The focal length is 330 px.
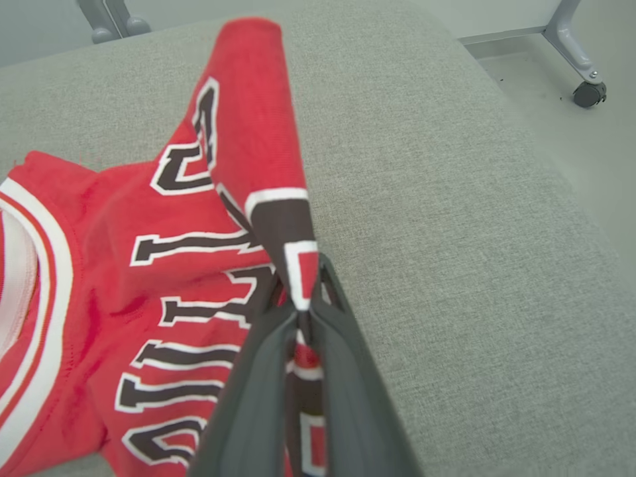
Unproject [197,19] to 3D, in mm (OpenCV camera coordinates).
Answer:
(-228, -417, 592)

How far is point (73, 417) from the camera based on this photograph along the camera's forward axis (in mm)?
142

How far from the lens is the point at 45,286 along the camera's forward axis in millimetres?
164

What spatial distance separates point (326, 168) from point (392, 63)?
0.141m

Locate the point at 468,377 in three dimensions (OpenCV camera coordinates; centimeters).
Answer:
(8.0, 7.5, 18.0)

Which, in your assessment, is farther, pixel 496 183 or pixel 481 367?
pixel 496 183

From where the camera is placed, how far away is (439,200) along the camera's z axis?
0.227 m

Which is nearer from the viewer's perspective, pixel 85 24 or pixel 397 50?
pixel 397 50

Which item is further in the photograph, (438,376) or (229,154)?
(438,376)

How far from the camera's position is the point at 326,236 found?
0.209 m

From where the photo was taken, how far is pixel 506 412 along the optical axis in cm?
17.3

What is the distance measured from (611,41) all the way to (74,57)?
1.316m

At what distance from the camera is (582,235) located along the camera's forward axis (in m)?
0.224

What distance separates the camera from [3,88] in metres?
0.282

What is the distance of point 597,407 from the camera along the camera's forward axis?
177 mm

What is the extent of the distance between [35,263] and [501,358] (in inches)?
10.50

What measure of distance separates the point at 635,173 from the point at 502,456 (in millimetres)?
865
